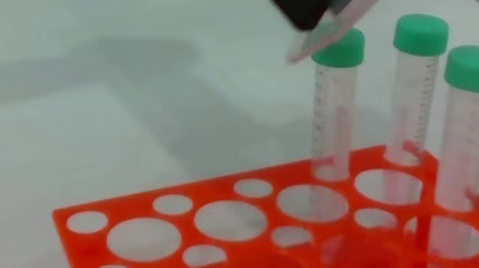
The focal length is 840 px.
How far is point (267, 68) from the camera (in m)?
0.618
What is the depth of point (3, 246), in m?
0.430
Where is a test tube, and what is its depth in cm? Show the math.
Pixel: (339, 61)
Opposite edges: (315, 102), (353, 106)
Apparent span = √((353 − 315)² + (106 − 102)²) = 38 px
True span ≈ 1.6 cm
Distance from the camera = focal length × true span ÷ apparent span = 840 × 1.6 ÷ 38 = 35.4 cm
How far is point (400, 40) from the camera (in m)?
0.356
